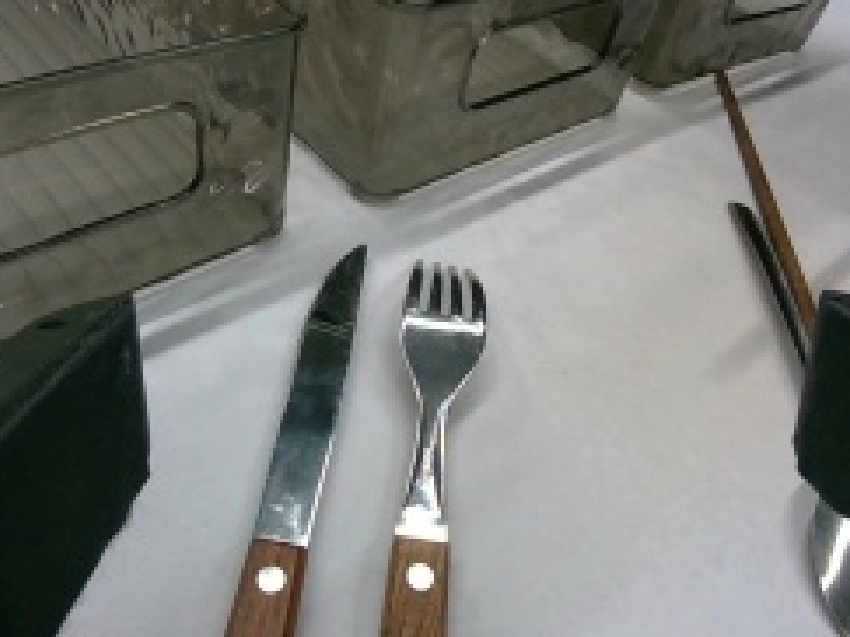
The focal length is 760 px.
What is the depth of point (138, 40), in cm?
29.5
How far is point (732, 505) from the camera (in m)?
0.208
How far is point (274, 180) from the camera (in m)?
0.236
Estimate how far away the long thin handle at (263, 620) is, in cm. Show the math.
Physical span ≈ 1.3 cm
Opposite edges: (232, 613), (294, 628)
Span in the image = √((294 - 232)² + (628 - 613)²) = 64 px
Distance from the camera = focal length × physical span / span in the image = 760 × 1.3 / 64 = 15.4 cm
